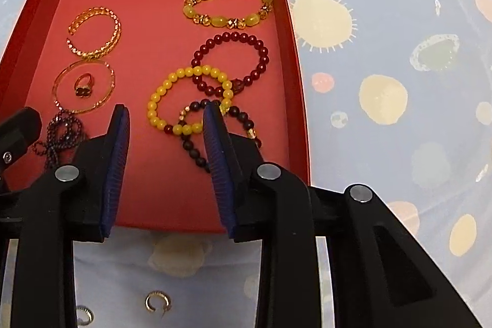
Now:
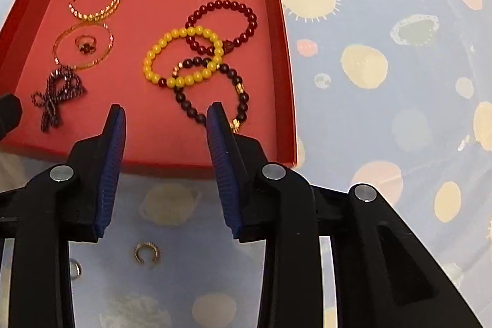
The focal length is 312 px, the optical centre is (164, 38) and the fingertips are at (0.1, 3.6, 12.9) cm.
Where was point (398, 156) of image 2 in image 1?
[415, 195]
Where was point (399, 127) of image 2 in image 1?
[417, 163]
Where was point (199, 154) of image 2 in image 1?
[208, 208]
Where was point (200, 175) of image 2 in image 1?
[210, 230]
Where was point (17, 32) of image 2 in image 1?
[16, 68]
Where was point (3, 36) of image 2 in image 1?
[1, 72]
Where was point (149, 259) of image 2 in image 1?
[160, 308]
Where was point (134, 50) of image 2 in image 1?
[137, 91]
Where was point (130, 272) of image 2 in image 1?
[141, 319]
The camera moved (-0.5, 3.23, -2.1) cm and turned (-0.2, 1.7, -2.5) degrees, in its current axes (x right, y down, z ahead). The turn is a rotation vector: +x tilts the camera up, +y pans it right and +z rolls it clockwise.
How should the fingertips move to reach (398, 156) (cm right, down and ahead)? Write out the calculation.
Same point in image 1: (415, 195)
Lens distortion: too large to triangulate
Depth by eye ≈ 17.8 cm
Right of the camera ≈ 18.2 cm
Down from the camera ≈ 9.2 cm
Offset = (right, down, depth) − fingertips = (18.2, 9.2, 17.8) − (0.1, 3.6, 12.9) = (18.1, 5.6, 4.9) cm
Is that point where the fingertips would close? no
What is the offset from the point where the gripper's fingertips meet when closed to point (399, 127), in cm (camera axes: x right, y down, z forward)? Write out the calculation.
Same point in image 1: (417, 163)
Lens distortion: too large to triangulate
Depth by eye ≈ 19.1 cm
Right of the camera ≈ 19.0 cm
Down from the camera ≈ 7.2 cm
Offset = (right, down, depth) − fingertips = (19.0, 7.2, 19.1) − (0.1, 3.6, 12.9) = (18.9, 3.6, 6.2) cm
Is that point where the fingertips would close? no
